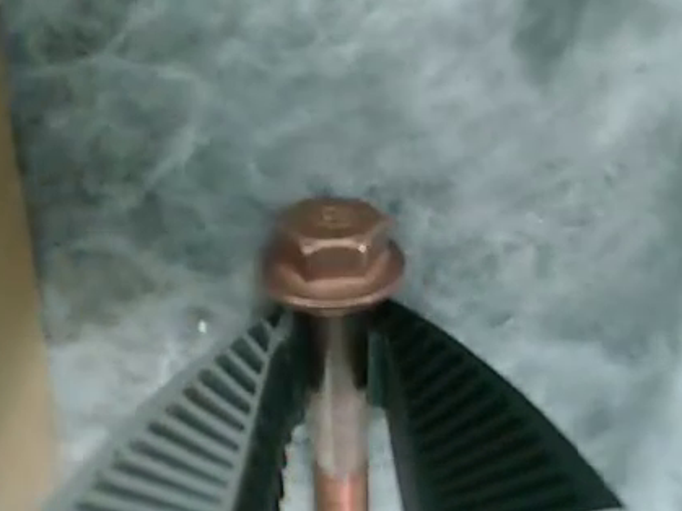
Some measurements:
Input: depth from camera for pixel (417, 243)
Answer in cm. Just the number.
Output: 10.8
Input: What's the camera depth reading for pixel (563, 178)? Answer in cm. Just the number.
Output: 10.3
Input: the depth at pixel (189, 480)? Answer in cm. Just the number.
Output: 8.9
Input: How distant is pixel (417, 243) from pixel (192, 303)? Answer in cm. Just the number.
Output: 3.6
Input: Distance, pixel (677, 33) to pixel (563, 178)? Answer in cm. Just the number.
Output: 2.4
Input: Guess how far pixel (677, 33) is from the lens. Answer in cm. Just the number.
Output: 9.3
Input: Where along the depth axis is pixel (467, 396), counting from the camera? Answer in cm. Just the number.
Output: 10.0
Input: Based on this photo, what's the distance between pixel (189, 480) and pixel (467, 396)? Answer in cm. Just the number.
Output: 3.7
